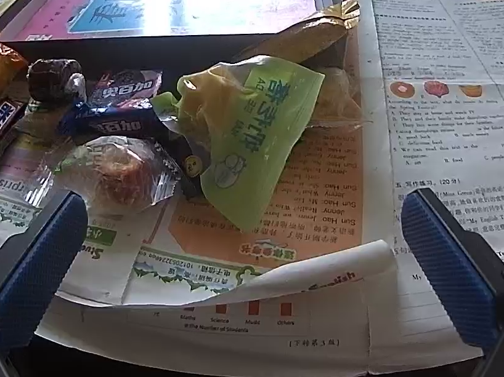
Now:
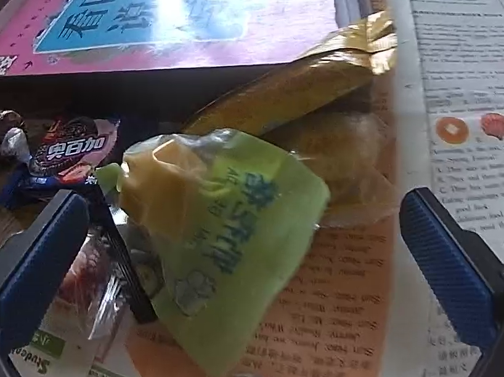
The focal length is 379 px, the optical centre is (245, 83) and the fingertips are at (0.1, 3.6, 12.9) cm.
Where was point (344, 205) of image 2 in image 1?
[327, 116]
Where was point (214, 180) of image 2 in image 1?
[248, 87]
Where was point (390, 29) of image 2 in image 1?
[356, 7]
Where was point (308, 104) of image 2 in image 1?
[301, 53]
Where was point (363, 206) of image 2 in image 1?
[339, 119]
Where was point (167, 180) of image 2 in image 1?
[218, 86]
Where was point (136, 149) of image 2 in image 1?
[190, 74]
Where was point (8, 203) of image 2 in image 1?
[65, 132]
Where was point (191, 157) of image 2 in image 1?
[234, 72]
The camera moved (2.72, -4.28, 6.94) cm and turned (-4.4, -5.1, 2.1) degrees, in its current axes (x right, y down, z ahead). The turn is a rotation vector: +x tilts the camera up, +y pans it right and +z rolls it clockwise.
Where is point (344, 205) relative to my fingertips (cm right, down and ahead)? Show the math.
Match in image 1: (327, 116)
Lens distortion: small
Without the rotation = (327, 116) rotated by (4.4, 5.1, -2.1) degrees = (363, 84)
Parallax in y = 84 - 205 = -121 px
Pixels from centre = 84 - 83 = 1 px
Depth = (focal length * move down - pixels from centre * move ahead) / parallax = (379 * (-4.28) - 1 * 6.94) / (-121) = (-1622.12 - 6.94) / (-121) = -1629.06 / (-121) = 13.5 cm
Right of the camera ~ 3.7 cm
Down from the camera ~ 4.6 cm
Offset = (right, down, depth) - fingertips = (3.7, 4.6, 13.5) - (0.1, 3.6, 12.9) = (3.6, 1.0, 0.6) cm
Between the fingers? maybe
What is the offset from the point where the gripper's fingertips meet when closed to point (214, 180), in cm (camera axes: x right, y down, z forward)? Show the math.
Match in image 1: (248, 87)
Lens distortion: small
Without the rotation = (248, 87) rotated by (4.4, 5.1, -2.1) degrees = (282, 57)
Parallax in y = 57 - 180 = -123 px
Pixels from centre = 57 - 83 = -26 px
Depth = (focal length * move down - pixels from centre * move ahead) / parallax = (379 * (-4.28) - (-26) * 6.94) / (-123) = (-1622.12 - (-180.44)) / (-123) = -1441.68 / (-123) = 11.7 cm
Right of the camera = (x - centre x) * depth / focal length = (214 - 245) * 11.7 / 379 = -1.0 cm
Down from the camera = (y - centre y) * depth / focal length = (180 - 83) * 11.7 / 379 = 3.0 cm
Offset = (right, down, depth) - fingertips = (-1.0, 3.0, 11.7) - (0.1, 3.6, 12.9) = (-1.1, -0.6, -1.2) cm
Between the fingers? yes
